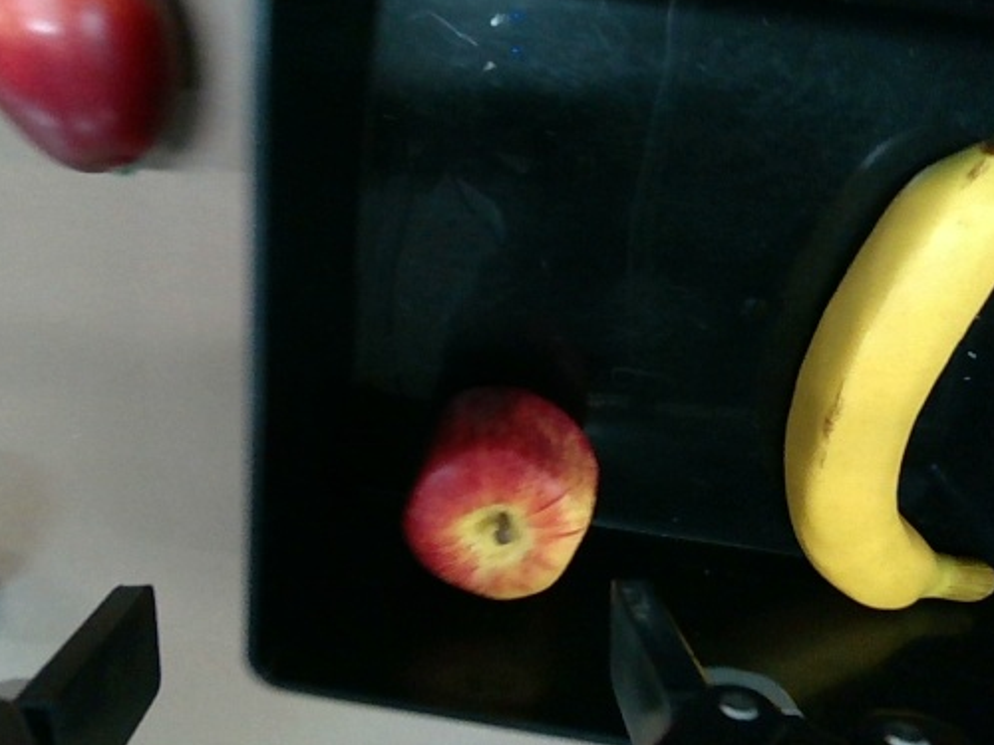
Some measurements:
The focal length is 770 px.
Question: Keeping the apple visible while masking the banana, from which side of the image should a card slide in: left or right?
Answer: right

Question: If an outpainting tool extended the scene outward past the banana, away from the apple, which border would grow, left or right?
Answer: right

